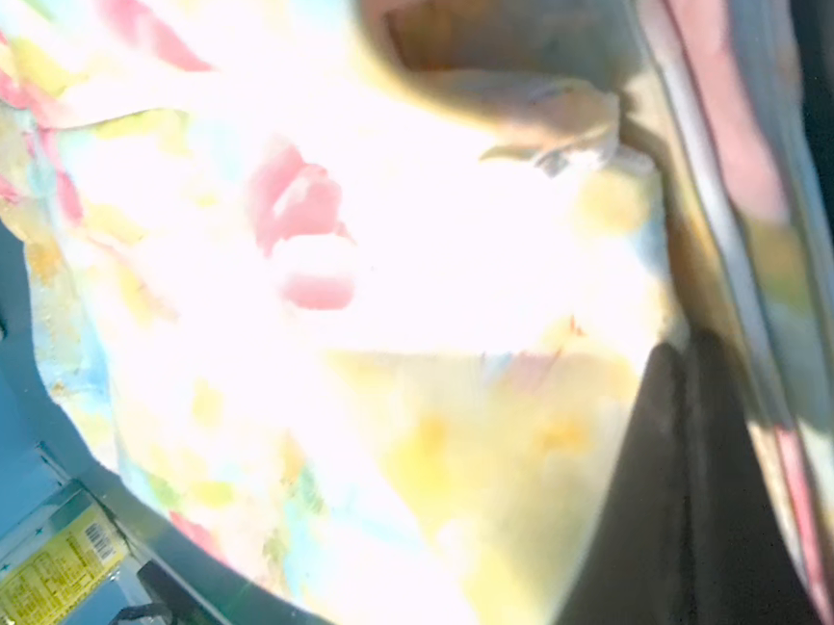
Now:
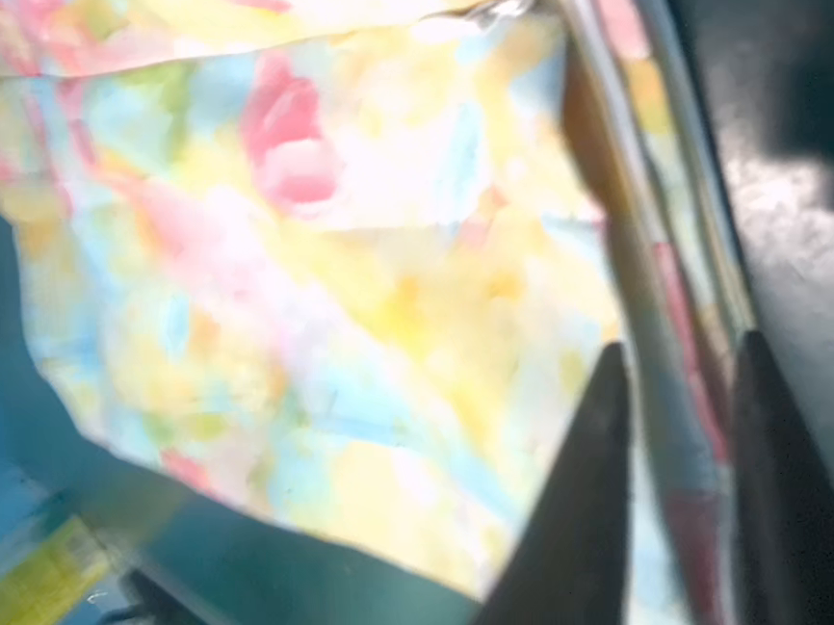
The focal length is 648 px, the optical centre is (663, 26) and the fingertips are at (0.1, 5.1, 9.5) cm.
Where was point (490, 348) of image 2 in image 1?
[539, 511]
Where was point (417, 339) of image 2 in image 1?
[439, 499]
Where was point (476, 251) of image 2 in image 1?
[531, 390]
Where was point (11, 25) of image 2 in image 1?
[8, 55]
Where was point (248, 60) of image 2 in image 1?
[250, 135]
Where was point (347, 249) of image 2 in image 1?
[358, 373]
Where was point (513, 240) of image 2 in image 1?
[586, 380]
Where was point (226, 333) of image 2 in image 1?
[234, 405]
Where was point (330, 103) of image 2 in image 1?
[351, 201]
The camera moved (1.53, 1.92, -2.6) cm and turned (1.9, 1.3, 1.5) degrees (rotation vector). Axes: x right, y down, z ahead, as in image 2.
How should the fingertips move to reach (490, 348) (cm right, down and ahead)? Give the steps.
Match in image 1: (539, 511)
Lens distortion: small
Without the rotation = (539, 511) rotated by (-1.9, -1.3, -1.5) degrees = (534, 551)
Disparity in y = 551 - 348 = 203 px
Pixels from centre = 551 - 26 = 525 px
Depth = (focal length * move down - pixels from centre * move ahead) / disparity = (648 * 1.92 - 525 * (-2.6)) / 203 = (1244.16 - (-1365)) / 203 = 2609.16 / 203 = 12.9 cm
Right of the camera ≈ -3.4 cm
Down from the camera ≈ 5.9 cm
From the fingertips = (right, down, depth) - fingertips = (-3.4, 5.9, 12.9) - (0.1, 5.1, 9.5) = (-3.5, 0.8, 3.4) cm
Is that point where the fingertips would close? no
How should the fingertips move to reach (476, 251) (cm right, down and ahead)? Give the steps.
Match in image 1: (531, 390)
Lens distortion: small
Without the rotation = (531, 390) rotated by (-1.9, -1.3, -1.5) degrees = (523, 424)
Disparity in y = 424 - 251 = 173 px
Pixels from centre = 424 - 26 = 398 px
Depth = (focal length * move down - pixels from centre * move ahead) / disparity = (648 * 1.92 - 398 * (-2.6)) / 173 = (1244.16 - (-1034.8)) / 173 = 2278.96 / 173 = 13.2 cm
Right of the camera ≈ -3.8 cm
Down from the camera ≈ 4.2 cm
From the fingertips = (right, down, depth) - fingertips = (-3.8, 4.2, 13.2) - (0.1, 5.1, 9.5) = (-3.9, -0.9, 3.7) cm
Is that point where the fingertips would close? no
